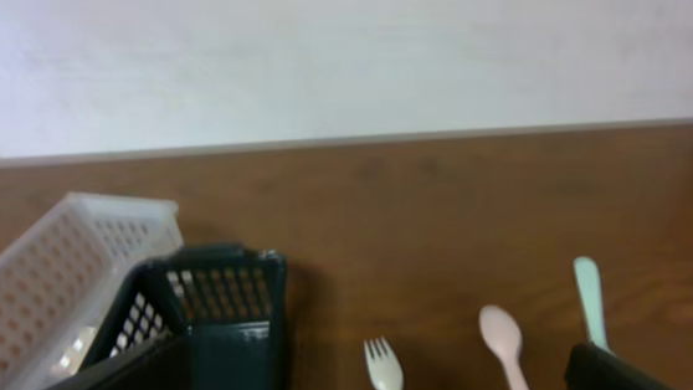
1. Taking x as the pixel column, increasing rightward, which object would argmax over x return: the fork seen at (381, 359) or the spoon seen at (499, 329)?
the spoon
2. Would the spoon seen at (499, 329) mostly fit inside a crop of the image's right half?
yes
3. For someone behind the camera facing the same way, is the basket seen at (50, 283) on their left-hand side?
yes
